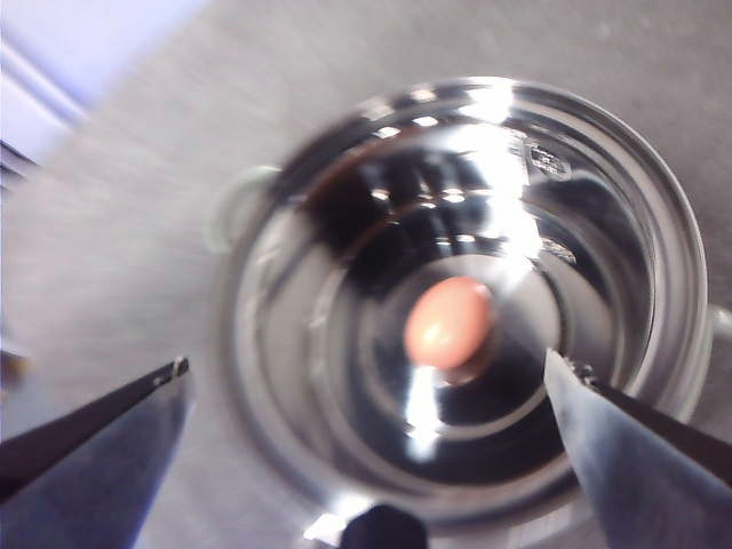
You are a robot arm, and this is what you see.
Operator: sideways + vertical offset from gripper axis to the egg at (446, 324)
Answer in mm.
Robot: It's 40 millimeters to the right and 58 millimeters down.
